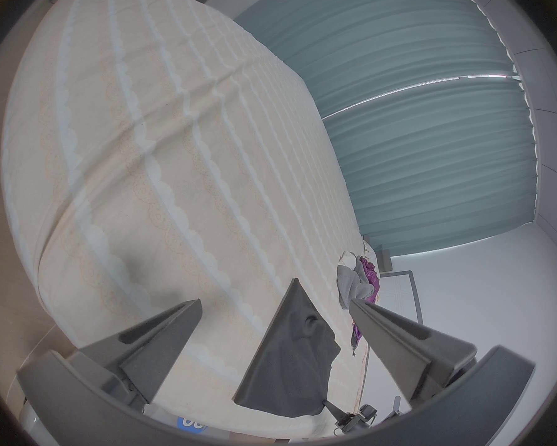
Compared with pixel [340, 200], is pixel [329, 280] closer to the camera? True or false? true
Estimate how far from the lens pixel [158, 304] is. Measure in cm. 11.2cm
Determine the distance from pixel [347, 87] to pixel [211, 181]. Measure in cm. 161.9cm
